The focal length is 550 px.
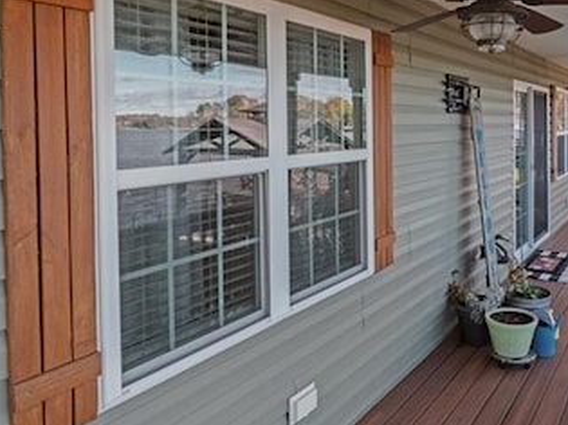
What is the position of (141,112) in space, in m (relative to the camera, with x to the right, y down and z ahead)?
(-0.47, -0.35, 1.97)

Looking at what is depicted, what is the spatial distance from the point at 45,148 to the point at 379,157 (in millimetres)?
2031

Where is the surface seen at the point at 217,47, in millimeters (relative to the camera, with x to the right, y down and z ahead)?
(-260, -663, 2221)

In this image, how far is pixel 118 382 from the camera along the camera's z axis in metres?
1.99

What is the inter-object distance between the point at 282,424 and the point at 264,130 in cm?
137

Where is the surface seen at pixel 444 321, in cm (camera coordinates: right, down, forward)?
(127, 86, 432)

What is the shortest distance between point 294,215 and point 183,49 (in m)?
1.02

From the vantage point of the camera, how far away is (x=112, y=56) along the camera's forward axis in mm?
1839

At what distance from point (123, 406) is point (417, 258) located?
2.37m

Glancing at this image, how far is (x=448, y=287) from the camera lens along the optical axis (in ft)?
14.3

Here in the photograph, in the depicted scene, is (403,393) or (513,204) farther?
(513,204)

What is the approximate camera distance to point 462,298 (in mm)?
4280

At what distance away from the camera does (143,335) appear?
6.90 ft

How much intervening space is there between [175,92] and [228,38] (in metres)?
0.38

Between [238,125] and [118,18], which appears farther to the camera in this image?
[238,125]

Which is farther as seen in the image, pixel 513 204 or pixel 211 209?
pixel 513 204

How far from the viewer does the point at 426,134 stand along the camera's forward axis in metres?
3.93

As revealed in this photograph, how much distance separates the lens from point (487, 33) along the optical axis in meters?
2.27

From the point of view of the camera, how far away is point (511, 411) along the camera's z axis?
3228 mm

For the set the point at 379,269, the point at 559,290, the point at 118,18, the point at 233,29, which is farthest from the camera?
the point at 559,290

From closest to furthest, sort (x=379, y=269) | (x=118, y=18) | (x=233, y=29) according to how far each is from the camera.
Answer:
(x=118, y=18)
(x=233, y=29)
(x=379, y=269)

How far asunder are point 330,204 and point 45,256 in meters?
1.61

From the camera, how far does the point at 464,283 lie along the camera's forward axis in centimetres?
463
